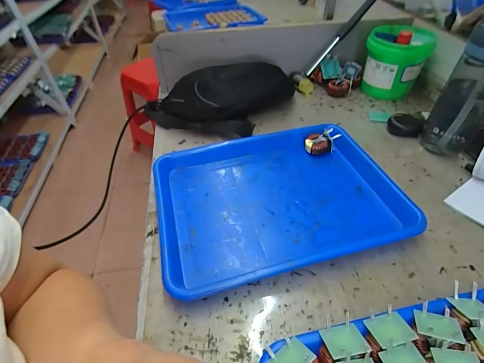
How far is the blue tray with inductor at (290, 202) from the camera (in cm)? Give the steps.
Edge pixels: (163, 287), (423, 212)
Actual span ≈ 39.9 cm
Span in pixels = √((423 - 163)² + (287 - 212)²) = 271 px
Focal length ≈ 280 px
Distance = focal length · actual span / span in pixels = 280 · 39.9 / 271 = 41.2 cm
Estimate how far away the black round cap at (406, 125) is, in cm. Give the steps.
Edge pixels: (386, 122), (423, 127)
Actual span ≈ 6.9 cm
Span in pixels = √((423 - 386)² + (127 - 122)²) = 37 px
Distance = focal length · actual span / span in pixels = 280 · 6.9 / 37 = 52.2 cm
